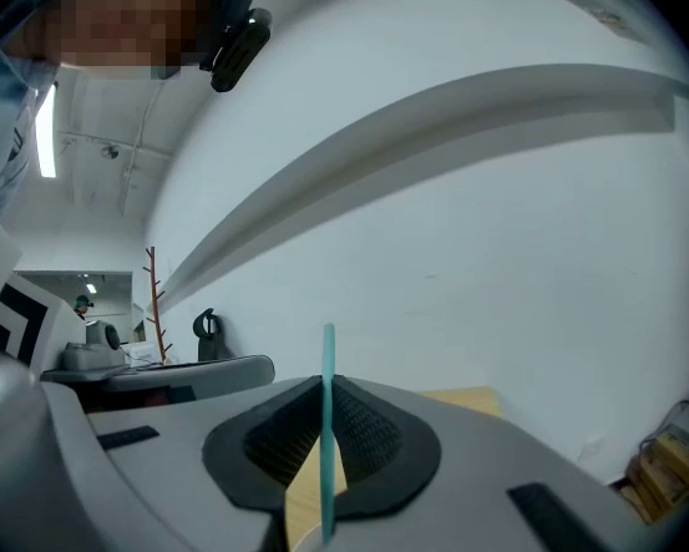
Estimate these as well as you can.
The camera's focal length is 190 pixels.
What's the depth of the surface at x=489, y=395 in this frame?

14.6 inches

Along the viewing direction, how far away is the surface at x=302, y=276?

27.2 inches

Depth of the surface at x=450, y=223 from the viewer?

18.6 inches

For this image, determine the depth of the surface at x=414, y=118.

17.1 inches

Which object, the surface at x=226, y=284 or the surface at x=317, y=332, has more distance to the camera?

the surface at x=226, y=284

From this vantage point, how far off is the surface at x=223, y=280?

37.7 inches

